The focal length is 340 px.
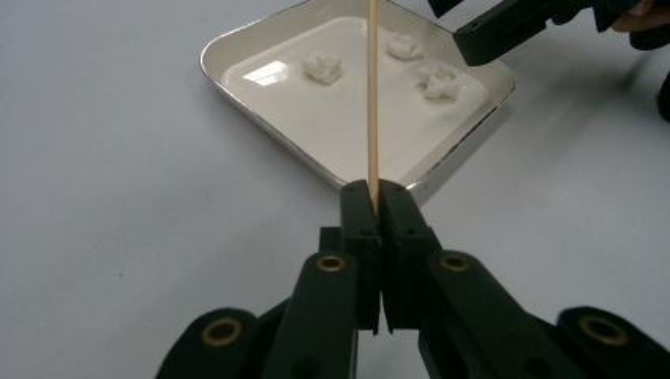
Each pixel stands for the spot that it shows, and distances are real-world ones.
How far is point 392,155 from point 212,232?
0.099m

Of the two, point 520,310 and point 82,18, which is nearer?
point 520,310

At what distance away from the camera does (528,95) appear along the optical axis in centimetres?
23.0

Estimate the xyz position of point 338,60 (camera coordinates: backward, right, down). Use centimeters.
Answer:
(-21.4, 0.2, -8.1)

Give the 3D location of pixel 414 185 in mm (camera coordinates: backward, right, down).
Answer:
(-157, 36, -2)

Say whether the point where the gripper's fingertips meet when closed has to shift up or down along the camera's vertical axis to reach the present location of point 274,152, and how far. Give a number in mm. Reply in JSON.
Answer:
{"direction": "up", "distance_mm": 27}

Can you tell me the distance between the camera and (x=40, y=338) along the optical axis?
4.81 inches

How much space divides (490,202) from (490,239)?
0.022 m

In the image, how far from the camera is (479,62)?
0.599ft

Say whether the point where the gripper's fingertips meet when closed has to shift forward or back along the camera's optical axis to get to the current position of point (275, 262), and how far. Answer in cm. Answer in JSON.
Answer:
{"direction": "forward", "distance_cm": 3.3}

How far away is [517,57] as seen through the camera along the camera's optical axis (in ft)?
0.842

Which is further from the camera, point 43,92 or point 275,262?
point 43,92

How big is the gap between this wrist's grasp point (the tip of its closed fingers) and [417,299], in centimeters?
4.3

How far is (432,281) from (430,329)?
0.040ft

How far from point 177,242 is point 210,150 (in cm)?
5.3

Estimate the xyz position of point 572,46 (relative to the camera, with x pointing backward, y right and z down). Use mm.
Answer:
(-273, 191, -115)

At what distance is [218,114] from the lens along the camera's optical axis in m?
0.195

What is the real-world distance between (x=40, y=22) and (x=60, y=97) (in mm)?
86

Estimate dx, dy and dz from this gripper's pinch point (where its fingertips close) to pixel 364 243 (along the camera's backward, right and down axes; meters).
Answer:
(0.037, -0.003, 0.005)

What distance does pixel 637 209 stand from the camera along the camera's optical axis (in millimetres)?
179

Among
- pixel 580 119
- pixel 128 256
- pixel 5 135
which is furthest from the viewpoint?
pixel 580 119

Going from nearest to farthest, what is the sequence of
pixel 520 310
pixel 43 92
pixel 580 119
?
pixel 520 310 → pixel 43 92 → pixel 580 119

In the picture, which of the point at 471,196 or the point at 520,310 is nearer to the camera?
the point at 520,310

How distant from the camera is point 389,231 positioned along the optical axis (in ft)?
0.267

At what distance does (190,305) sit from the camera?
133 mm

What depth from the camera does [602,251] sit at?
0.162 metres

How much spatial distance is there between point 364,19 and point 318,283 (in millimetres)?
251
